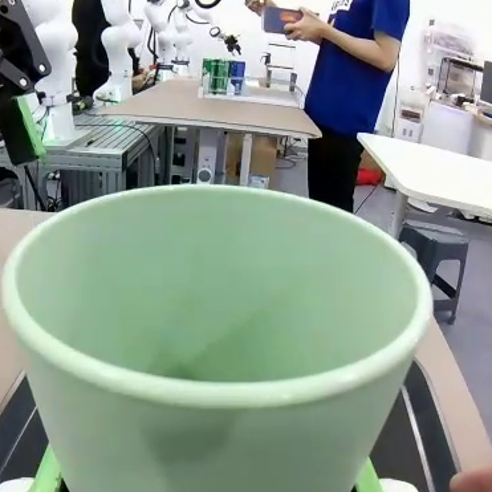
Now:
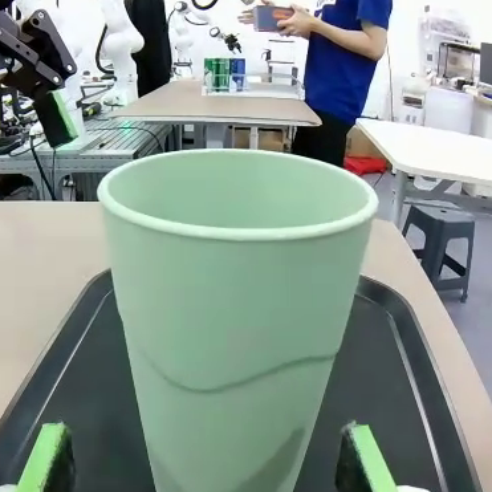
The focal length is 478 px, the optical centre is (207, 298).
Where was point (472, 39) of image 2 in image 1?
[476, 56]
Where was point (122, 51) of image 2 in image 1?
[119, 44]
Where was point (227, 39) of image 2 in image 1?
[227, 39]
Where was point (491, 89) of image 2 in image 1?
[491, 108]
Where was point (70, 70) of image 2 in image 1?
[43, 71]
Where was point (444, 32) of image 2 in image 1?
[447, 47]
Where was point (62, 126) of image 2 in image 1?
[27, 140]
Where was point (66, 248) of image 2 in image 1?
hidden
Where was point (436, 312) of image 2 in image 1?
[450, 376]
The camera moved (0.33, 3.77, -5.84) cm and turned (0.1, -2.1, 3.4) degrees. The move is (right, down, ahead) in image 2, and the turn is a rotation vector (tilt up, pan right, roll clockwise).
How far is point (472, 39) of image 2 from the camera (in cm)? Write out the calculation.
In image 1: (476, 56)
Lens distortion: too large to triangulate
Estimated depth ≈ 351.8 cm
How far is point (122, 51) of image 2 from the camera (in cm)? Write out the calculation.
In image 1: (119, 44)
Lens distortion: too large to triangulate
Estimated depth ≈ 203.0 cm
